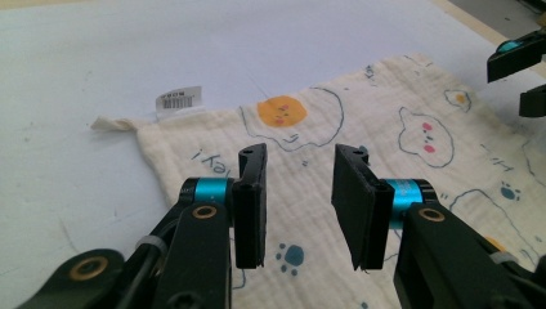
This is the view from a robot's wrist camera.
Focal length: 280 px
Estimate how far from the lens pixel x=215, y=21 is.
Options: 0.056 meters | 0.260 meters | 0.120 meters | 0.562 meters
0.260 meters
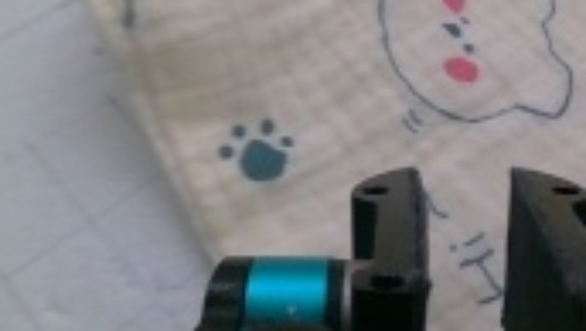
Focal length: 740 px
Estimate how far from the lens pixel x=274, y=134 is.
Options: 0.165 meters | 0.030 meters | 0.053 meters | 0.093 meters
0.165 meters
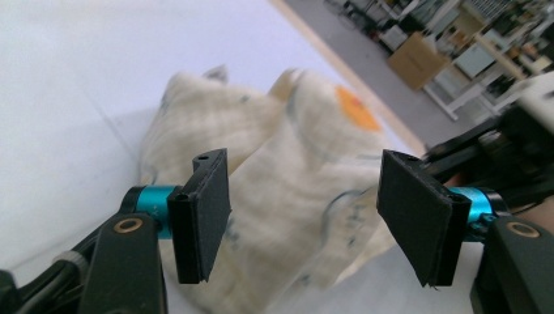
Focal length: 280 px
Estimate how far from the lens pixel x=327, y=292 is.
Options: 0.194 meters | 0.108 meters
0.194 meters
